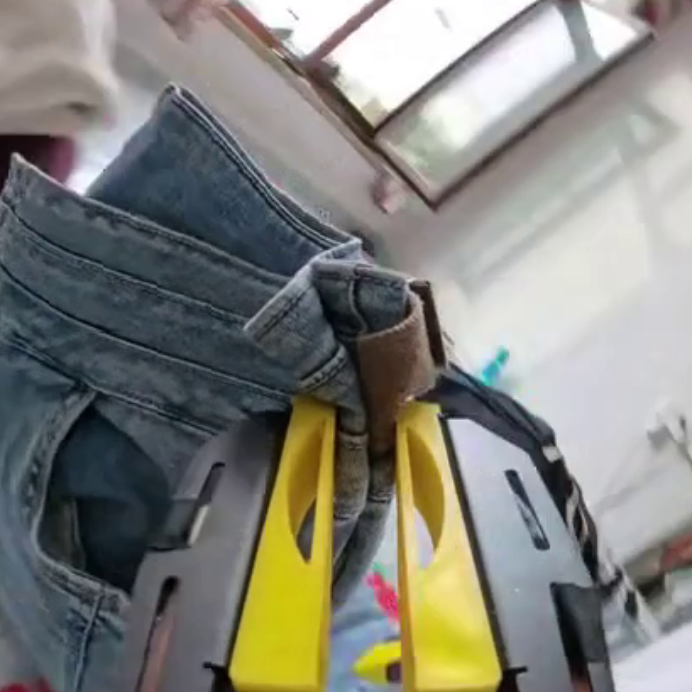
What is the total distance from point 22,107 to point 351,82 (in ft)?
7.217

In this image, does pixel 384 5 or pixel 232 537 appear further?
pixel 384 5

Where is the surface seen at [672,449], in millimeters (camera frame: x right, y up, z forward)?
(1425, -421, 1731)

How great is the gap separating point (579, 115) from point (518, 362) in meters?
1.361

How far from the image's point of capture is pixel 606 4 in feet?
6.660

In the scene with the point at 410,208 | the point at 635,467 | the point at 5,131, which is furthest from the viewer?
the point at 410,208

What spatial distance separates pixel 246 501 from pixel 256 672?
0.110 feet

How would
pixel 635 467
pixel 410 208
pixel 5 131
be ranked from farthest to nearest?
1. pixel 410 208
2. pixel 635 467
3. pixel 5 131

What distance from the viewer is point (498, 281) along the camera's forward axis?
2330 mm

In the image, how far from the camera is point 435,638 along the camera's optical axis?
0.204 ft

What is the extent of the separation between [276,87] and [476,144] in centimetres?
113.6

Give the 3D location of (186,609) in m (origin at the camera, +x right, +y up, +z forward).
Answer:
(-0.026, -0.041, 0.066)

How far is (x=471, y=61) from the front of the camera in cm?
232.6

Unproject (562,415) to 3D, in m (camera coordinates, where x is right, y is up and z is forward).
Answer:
(1.013, -0.309, 2.054)

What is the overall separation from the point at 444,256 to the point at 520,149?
71.7cm

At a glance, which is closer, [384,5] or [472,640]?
[472,640]

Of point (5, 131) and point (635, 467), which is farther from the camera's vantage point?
point (635, 467)

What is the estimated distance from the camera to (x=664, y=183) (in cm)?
189.8

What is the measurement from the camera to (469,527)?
0.080 meters

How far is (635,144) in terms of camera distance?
78.55 inches

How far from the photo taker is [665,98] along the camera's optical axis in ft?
6.277

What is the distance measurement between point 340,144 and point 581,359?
1529 millimetres

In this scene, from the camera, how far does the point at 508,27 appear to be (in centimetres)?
218.4
